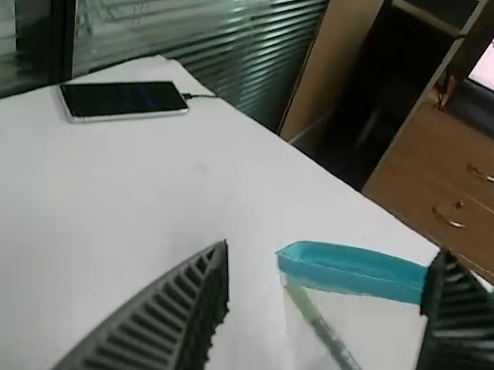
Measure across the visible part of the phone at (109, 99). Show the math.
Actual size: about 16.8 cm
Edges: (65, 101), (183, 96)
Size in the image = sqrt((183 - 65)^2 + (101 - 96)^2) = 118 px
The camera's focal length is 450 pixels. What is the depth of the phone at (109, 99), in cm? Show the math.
Depth = focal length * actual size / size in the image = 450 * 16.8 / 118 = 64.1 cm
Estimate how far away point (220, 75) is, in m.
1.03
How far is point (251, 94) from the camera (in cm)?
120.2
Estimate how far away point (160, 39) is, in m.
0.82
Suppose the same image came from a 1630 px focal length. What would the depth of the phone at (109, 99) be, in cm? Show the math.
Depth = focal length * actual size / size in the image = 1630 * 16.8 / 118 = 232.1 cm
